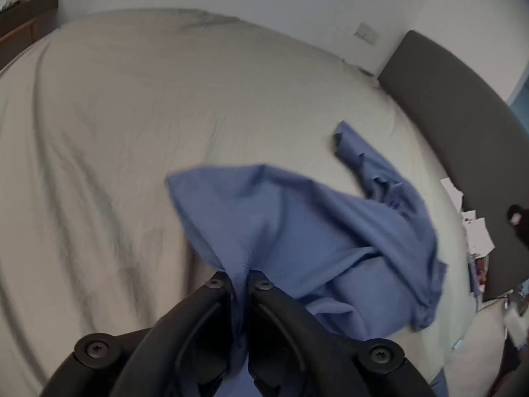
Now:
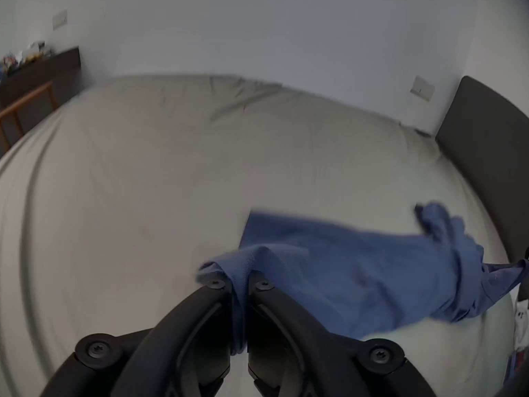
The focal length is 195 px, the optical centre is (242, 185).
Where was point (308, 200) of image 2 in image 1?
[249, 64]
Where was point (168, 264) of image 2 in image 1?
[156, 76]
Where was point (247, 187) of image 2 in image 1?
[207, 54]
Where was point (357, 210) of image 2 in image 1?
[286, 76]
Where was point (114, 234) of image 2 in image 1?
[117, 70]
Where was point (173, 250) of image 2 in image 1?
[160, 72]
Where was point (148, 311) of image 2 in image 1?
[141, 93]
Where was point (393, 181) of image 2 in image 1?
[321, 76]
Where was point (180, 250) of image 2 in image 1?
[164, 72]
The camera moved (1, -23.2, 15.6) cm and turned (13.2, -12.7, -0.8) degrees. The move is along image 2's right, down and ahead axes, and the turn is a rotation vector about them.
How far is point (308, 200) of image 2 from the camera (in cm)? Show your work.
Match in image 1: (249, 64)
Lens distortion: too large to triangulate
Depth by eye ≈ 33.4 cm
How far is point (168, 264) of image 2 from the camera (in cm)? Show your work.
Match in image 1: (156, 76)
Lens distortion: too large to triangulate
Depth by eye ≈ 22.7 cm
